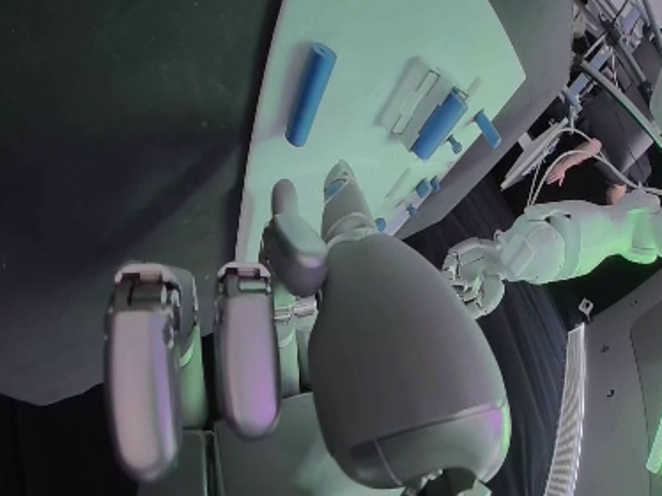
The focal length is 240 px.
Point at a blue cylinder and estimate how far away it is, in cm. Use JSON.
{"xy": [319, 64], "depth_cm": 10.6}
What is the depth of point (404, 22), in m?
0.12
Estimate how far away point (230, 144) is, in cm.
13.5
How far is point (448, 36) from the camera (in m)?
0.15
